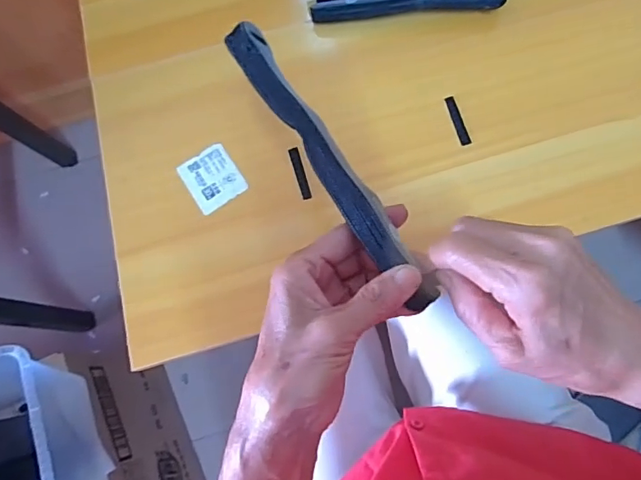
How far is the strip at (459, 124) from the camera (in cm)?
48.1
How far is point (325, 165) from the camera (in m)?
0.277
